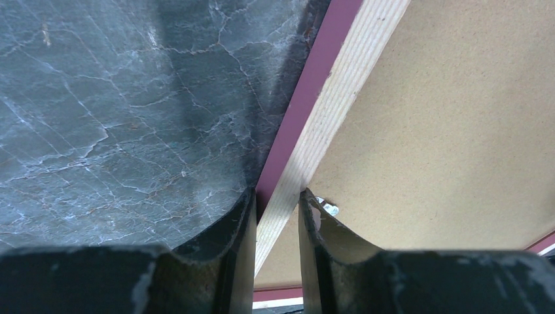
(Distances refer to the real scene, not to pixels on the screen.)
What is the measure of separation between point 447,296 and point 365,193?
0.142 meters

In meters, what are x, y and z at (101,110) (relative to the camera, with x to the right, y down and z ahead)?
(-0.068, -0.018, 0.106)

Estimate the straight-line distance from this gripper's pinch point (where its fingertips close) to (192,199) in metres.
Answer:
0.046

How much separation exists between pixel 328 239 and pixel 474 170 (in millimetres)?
149

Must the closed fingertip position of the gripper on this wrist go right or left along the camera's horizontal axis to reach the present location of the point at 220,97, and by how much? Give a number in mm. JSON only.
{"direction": "left", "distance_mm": 23}

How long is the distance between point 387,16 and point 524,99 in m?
0.108

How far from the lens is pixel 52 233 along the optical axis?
144 mm

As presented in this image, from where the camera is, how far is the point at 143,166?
0.420 feet

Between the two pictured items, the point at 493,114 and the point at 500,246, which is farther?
the point at 500,246

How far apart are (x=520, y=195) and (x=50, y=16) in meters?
0.298

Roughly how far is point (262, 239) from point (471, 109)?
0.415 ft

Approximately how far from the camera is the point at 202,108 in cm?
11.5

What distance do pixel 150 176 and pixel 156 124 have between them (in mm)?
31

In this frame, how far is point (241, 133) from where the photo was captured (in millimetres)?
128

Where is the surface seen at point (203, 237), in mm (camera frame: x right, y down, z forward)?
(-23, 23, 82)

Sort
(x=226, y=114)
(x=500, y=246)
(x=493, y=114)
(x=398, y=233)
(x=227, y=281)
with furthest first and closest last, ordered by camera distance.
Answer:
(x=500, y=246)
(x=398, y=233)
(x=493, y=114)
(x=226, y=114)
(x=227, y=281)

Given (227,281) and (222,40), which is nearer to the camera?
(227,281)

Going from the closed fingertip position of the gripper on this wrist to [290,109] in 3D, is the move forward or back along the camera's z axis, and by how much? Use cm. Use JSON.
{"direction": "back", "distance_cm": 3.0}

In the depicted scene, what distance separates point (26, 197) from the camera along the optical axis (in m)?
0.125

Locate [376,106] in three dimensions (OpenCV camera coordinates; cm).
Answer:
(4.2, -2.3, 12.6)

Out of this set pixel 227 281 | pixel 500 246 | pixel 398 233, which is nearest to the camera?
pixel 227 281

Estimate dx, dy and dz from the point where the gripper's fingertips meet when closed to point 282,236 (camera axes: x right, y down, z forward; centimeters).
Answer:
(0.2, 3.2, 3.3)

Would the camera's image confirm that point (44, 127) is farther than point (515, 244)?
No

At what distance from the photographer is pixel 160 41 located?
9.4 cm

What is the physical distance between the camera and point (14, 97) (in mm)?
96

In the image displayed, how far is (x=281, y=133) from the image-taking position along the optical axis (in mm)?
126

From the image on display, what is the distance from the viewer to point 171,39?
94mm
